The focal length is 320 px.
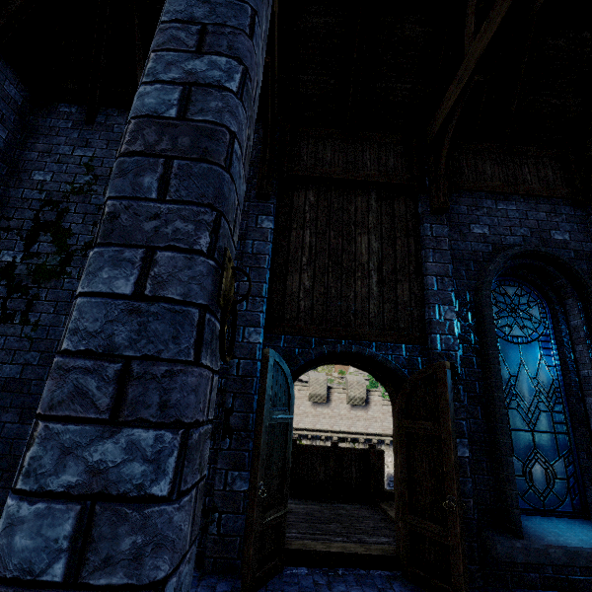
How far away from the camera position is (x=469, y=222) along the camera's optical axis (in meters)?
5.63

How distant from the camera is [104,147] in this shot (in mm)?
5748

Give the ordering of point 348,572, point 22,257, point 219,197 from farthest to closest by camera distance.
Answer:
point 22,257 > point 348,572 > point 219,197

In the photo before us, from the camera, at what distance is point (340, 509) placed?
6.45 meters

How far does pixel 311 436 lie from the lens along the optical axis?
2388 centimetres

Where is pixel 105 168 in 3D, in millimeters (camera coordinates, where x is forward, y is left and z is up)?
(5606, 3391, 2257)

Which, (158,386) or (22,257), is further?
(22,257)

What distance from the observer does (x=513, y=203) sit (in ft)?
19.1

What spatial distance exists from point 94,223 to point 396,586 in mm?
6721

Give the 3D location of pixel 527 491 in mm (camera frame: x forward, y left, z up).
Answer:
(4625, -3398, -2888)

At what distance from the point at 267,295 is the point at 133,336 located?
404cm

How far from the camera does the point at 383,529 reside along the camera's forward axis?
18.2 ft

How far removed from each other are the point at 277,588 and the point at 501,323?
5.10m

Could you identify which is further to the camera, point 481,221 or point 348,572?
point 481,221

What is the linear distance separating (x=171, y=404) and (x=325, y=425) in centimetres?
2479

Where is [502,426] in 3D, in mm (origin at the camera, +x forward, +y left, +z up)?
(4283, -2800, -1781)

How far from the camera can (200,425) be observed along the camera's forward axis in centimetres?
110

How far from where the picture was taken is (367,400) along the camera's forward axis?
24504mm

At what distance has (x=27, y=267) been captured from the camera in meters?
4.92

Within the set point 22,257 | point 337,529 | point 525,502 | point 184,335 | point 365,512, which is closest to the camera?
point 184,335

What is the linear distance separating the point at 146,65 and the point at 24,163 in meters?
5.94

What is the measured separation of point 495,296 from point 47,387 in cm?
634

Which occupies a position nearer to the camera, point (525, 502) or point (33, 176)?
point (525, 502)
